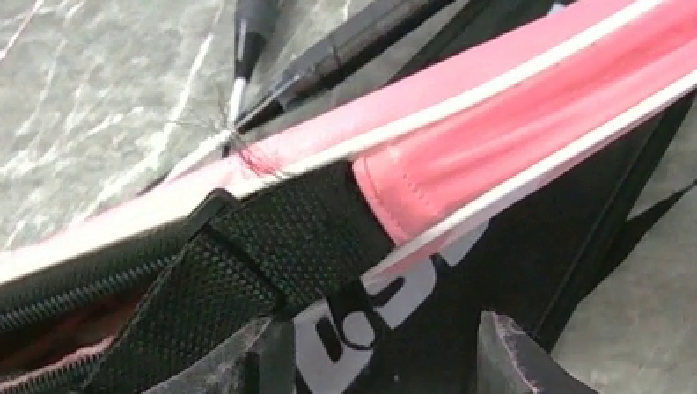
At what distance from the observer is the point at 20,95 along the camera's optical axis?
56.2 cm

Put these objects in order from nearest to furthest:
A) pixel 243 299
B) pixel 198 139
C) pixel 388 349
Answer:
pixel 243 299 → pixel 388 349 → pixel 198 139

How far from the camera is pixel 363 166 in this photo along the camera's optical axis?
7.40 inches

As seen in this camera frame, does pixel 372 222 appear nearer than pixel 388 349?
Yes

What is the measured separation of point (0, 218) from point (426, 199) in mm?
396

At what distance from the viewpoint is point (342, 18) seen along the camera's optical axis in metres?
0.476

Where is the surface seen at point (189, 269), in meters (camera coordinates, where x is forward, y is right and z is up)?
(0.186, -0.038, -0.018)

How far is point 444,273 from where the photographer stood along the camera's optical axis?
355 mm

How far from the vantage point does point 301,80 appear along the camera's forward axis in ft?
1.369

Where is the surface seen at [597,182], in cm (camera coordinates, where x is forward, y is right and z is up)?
(34.2, 11.4, 0.7)

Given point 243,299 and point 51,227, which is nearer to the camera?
point 243,299

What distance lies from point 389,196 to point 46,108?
0.420m

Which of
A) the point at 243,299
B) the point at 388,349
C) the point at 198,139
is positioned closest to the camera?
the point at 243,299

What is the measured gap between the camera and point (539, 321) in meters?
0.318

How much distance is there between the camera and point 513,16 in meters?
0.414

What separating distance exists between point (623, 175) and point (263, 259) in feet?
0.693

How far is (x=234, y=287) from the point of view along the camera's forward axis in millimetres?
185

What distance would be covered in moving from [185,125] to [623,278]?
281mm

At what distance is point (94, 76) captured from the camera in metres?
0.541

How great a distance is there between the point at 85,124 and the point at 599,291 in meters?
0.352

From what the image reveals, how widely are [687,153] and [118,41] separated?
0.388m

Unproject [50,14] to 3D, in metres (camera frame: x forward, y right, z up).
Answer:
(0.601, -0.223, 0.136)
